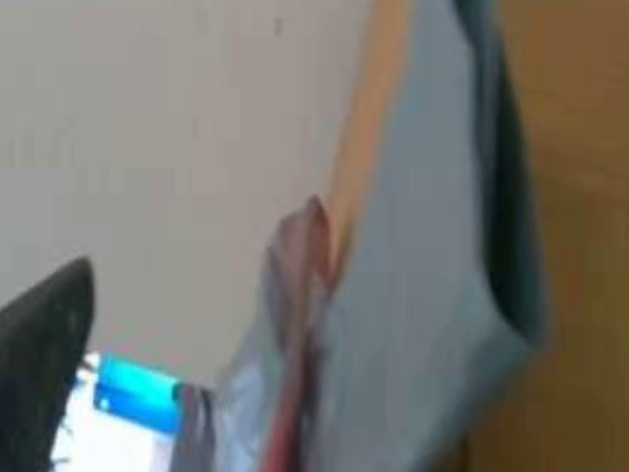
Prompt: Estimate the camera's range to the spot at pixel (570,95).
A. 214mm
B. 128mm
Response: A

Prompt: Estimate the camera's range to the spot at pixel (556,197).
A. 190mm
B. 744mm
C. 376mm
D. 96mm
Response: A

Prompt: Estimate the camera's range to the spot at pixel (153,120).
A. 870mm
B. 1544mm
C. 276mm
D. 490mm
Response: D

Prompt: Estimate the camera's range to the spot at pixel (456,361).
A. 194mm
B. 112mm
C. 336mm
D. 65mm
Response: B

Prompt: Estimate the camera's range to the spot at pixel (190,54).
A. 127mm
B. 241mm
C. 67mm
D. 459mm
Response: D

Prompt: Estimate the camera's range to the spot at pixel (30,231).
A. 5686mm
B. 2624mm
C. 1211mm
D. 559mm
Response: D

